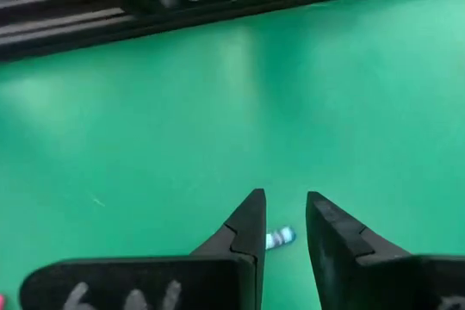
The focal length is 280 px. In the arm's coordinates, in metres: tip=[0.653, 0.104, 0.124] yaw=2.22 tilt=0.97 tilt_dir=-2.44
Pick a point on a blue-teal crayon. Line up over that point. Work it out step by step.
Blue-teal crayon: pixel (280, 238)
Going straight down, the gripper lands at: (287, 256)
Offset right in the picture ~ -0.004 m
Offset up in the picture ~ 0.010 m
Picture right, in the arm's axes = (cos(yaw), sin(yaw)) = (cos(2.22), sin(2.22)) = (-0.605, 0.797)
Picture up, in the arm's axes = (-sin(yaw), cos(yaw)) = (-0.797, -0.605)
Move = offset right * picture right + offset up * picture up = -0.004 * (-0.605, 0.797) + 0.010 * (-0.797, -0.605) = (-0.006, -0.009) m
Goal = tip + move = (0.653, 0.104) + (-0.006, -0.009) = (0.647, 0.095) m
Length of the move = sqrt((-0.006)**2 + (-0.009)**2) = 0.011 m
Lined up to begin with (within 0.02 m)? 0.011 < 0.02, so yes
